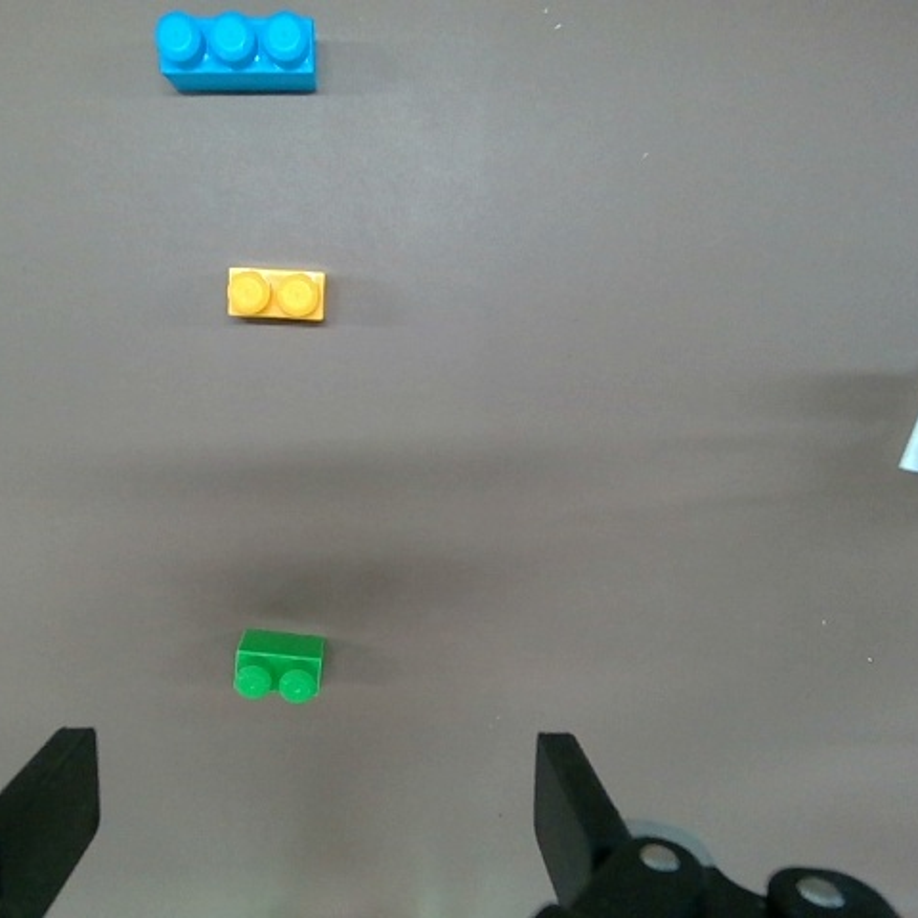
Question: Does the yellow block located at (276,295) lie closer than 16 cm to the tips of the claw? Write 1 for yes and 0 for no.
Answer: 0

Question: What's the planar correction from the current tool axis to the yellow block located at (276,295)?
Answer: left: 4.9 cm; up: 14.5 cm

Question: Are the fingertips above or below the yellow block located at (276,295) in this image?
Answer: below

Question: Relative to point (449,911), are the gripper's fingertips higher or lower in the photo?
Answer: higher

